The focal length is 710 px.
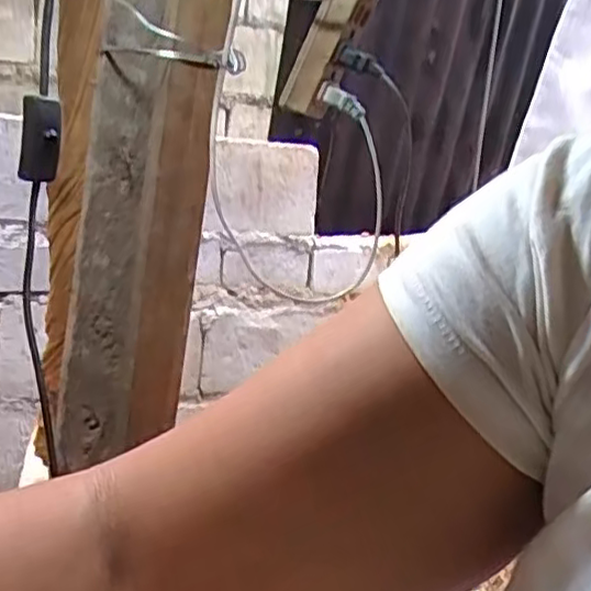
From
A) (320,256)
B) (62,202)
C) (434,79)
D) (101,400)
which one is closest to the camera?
(101,400)

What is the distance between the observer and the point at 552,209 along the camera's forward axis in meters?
0.223

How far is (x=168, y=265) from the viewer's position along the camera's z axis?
51.6cm

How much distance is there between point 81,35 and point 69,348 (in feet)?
0.884

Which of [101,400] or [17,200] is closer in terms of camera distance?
[101,400]

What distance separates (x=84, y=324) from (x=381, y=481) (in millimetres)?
362

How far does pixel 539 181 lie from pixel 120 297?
0.382 meters

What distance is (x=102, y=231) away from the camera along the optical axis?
531 millimetres

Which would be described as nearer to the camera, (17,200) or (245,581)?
(245,581)

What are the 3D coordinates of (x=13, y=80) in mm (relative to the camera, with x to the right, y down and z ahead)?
(-874, -666, 2234)

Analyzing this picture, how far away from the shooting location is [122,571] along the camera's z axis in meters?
0.245

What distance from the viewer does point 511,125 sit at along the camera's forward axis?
1.858 meters

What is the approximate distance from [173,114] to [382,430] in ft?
1.112

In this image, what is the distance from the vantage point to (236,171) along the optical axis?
1.436 metres

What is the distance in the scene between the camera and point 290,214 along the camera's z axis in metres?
1.538

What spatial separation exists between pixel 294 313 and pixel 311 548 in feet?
4.234

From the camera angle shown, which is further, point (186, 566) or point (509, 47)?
point (509, 47)

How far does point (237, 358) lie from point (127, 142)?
1003mm

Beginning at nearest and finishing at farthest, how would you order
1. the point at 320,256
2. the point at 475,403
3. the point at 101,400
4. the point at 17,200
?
the point at 475,403
the point at 101,400
the point at 17,200
the point at 320,256

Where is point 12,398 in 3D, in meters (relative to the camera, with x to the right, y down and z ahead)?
(-0.539, 0.196, 1.360)

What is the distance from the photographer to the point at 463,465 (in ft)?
0.764

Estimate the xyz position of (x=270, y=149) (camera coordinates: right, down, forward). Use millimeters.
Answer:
(-51, -301, 1476)

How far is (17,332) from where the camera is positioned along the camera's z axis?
4.455ft
